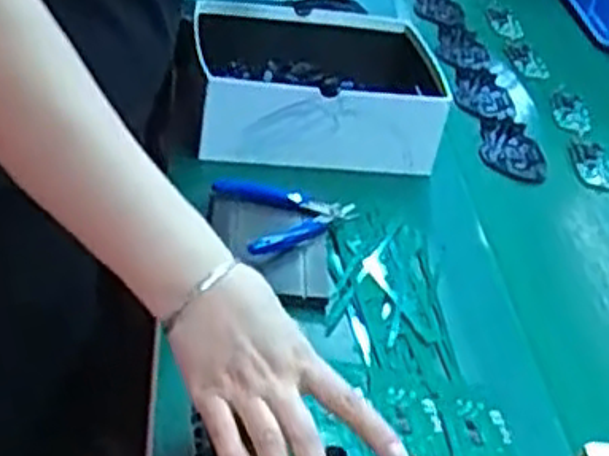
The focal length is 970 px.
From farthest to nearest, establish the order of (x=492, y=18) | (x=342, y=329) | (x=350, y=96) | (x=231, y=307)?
(x=492, y=18), (x=350, y=96), (x=342, y=329), (x=231, y=307)

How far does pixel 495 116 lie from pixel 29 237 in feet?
1.808

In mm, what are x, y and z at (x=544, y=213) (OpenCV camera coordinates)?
(244, -15, 986)

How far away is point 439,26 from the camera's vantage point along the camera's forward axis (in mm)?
1357

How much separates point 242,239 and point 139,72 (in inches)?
6.77

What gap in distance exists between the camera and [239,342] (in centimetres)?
55.7

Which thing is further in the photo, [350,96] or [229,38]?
[229,38]

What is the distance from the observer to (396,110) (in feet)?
3.137

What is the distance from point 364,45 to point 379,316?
0.446m

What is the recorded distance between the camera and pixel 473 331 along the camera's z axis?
0.803 metres

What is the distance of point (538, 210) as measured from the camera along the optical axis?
3.249ft

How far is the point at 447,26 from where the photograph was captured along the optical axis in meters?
1.366

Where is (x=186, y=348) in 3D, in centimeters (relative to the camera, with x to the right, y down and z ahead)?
(-6.7, 6.8, 55.2)

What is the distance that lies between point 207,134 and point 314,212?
135mm

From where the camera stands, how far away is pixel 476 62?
4.176ft

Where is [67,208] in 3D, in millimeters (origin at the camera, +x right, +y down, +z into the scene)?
(-140, -11, 574)

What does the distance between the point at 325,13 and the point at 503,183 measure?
296mm

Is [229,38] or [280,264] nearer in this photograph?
[280,264]

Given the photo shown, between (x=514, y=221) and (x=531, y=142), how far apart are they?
6.78 inches

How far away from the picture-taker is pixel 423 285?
82.9 centimetres

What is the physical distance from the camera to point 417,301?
0.809m

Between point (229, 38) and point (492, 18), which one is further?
point (492, 18)

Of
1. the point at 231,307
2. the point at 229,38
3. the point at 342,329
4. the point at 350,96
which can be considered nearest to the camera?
the point at 231,307
